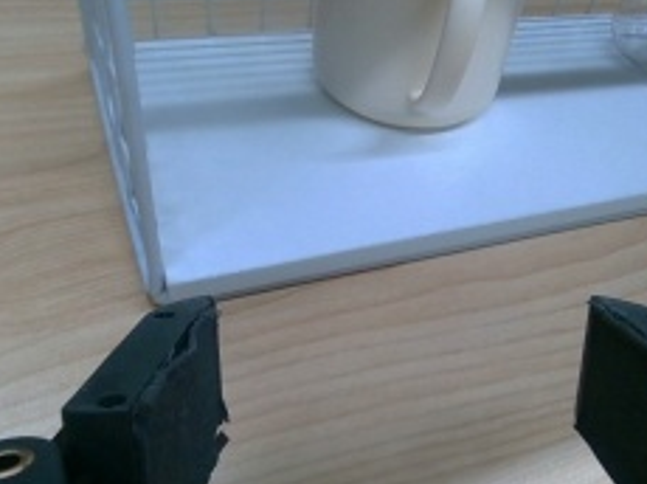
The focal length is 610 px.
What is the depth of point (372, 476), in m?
0.175
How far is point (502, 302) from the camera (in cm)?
22.5
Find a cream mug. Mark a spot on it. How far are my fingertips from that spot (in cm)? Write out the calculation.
Where the fingertips would meet: at (396, 339), depth: about 11.2 cm
Cream mug: at (406, 35), depth: about 22.3 cm
Forward = object depth - fingertip depth = 22.3 - 11.2 = 11.1 cm
Right of the fingertips: about 1.5 cm
Down from the fingertips: about -10.5 cm
Distance = sqrt(forward^2 + right^2 + down^2) = sqrt(11.1^2 + 1.5^2 + (-10.5)^2) = 15.4 cm
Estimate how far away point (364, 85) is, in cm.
24.3
